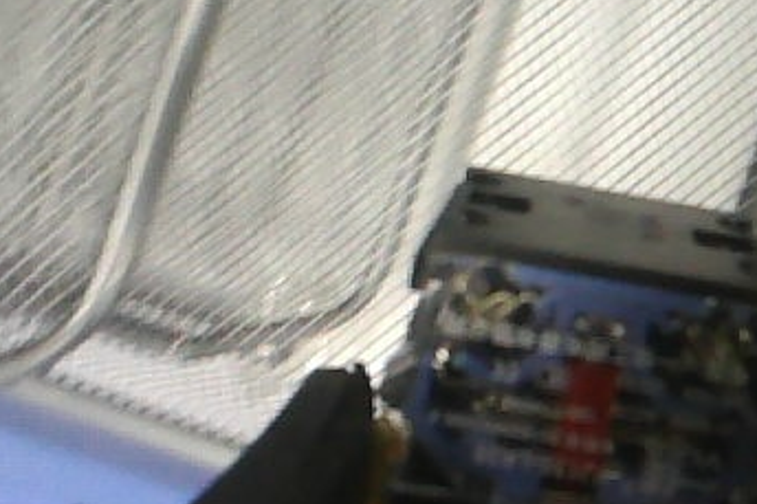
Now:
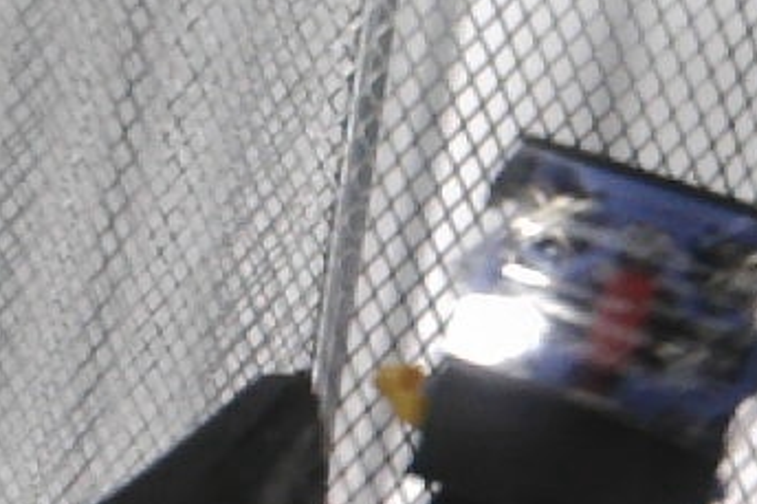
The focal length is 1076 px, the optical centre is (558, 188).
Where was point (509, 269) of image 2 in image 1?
moved
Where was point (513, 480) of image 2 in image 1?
moved
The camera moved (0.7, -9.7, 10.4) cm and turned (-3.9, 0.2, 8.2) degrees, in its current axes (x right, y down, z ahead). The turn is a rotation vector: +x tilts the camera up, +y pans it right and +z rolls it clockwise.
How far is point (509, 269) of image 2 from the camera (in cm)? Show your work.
Match in image 1: it moved, so can't triangulate
Depth ≈ 11.0 cm
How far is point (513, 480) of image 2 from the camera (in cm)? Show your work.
Match in image 1: it moved, so can't triangulate
Depth ≈ 11.0 cm
